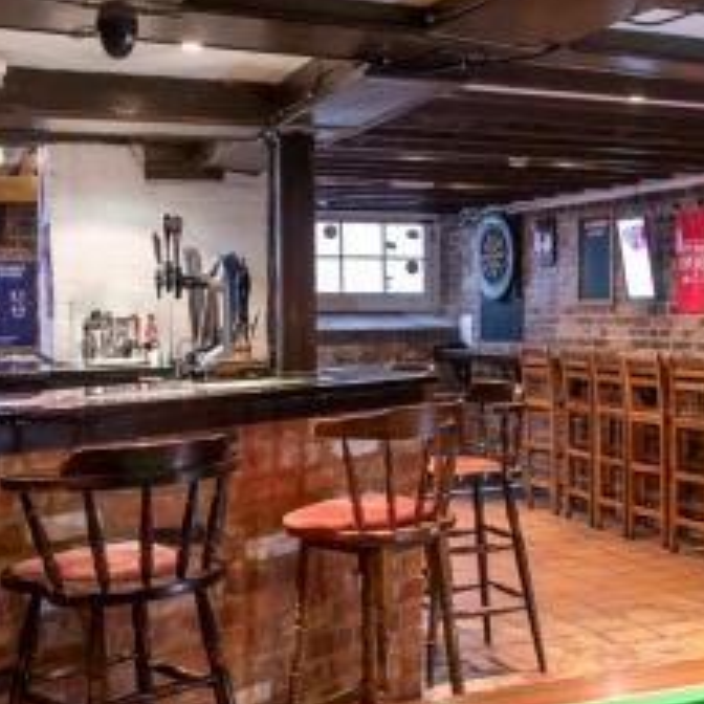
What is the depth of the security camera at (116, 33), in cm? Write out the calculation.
Endpoints: (116, 0), (116, 60)
True size ~ 15.6 cm
Size in pixels = 60 - 0 = 60 px
Focal length ~ 1310 px
Distance = focal length * true size / size in pixels = 1310 * 15.6 / 60 = 340.6 cm
